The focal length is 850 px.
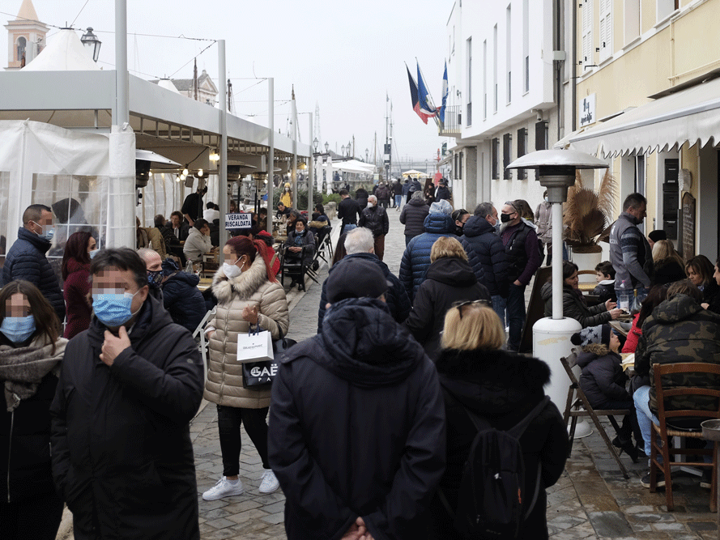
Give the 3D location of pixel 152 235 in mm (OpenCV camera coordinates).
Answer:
(-3559, -598, 14550)

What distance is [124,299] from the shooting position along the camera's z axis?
3317mm

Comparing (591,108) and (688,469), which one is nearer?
(688,469)

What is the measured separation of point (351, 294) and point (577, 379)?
4.59 meters

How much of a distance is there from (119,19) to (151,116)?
6.01 ft

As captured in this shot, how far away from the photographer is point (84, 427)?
10.7ft

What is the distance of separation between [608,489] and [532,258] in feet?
15.2

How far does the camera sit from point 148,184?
72.4ft

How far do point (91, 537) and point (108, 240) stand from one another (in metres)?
6.20

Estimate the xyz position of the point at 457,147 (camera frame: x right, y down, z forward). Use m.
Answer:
(5.09, -6.40, 44.25)

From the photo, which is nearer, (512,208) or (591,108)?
(512,208)

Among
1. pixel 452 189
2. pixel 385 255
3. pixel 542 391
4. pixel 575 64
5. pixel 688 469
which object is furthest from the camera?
pixel 452 189

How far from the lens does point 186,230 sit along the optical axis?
60.5 ft

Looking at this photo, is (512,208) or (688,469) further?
(512,208)

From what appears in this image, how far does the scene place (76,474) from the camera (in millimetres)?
3299

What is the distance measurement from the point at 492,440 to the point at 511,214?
25.4 ft

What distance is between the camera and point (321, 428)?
2958 millimetres

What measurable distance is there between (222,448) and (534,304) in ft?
14.6

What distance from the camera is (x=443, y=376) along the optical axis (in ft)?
10.7

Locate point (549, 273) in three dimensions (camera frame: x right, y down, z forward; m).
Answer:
(2.10, 0.04, 9.36)

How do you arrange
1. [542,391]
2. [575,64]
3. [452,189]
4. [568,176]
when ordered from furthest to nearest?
[452,189], [575,64], [568,176], [542,391]

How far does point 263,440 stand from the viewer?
5914mm

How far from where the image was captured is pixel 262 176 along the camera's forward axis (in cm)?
2928
